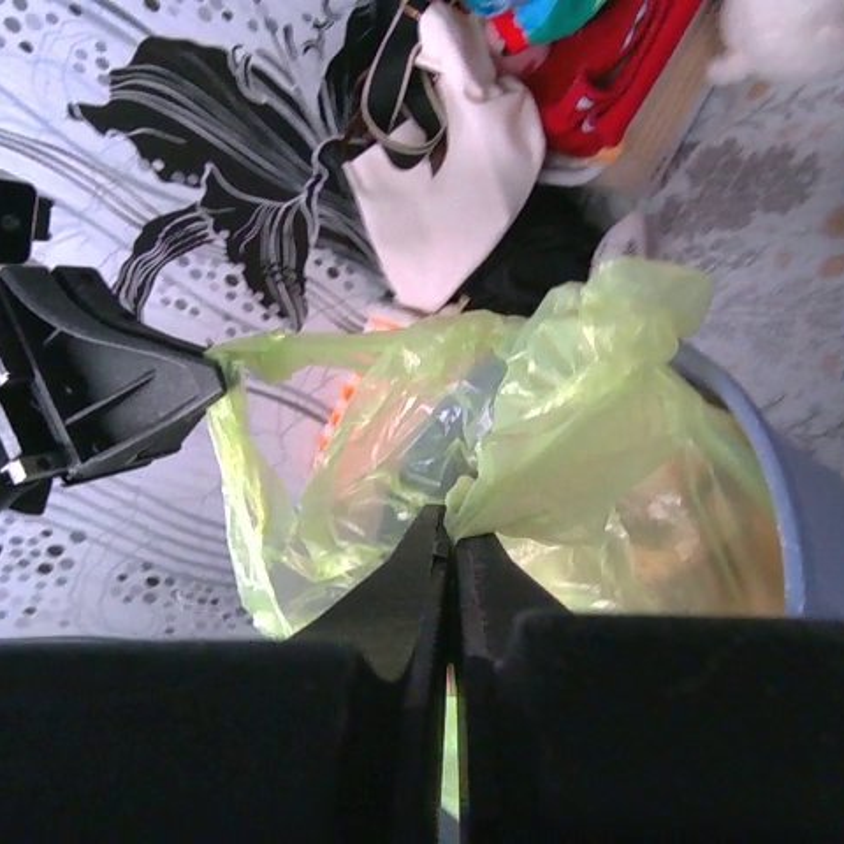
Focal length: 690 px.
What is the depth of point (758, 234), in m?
0.586
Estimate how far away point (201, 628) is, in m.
0.892
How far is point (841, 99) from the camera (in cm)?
56.6
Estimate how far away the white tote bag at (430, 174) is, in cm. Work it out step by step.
Physical size ~ 28.1 cm
Edges: (385, 273), (489, 50)
Apparent size = sqrt((489 - 385)**2 + (273 - 50)**2) = 246 px
Depth = focal length * physical size / apparent size = 690 * 28.1 / 246 = 78.8 cm
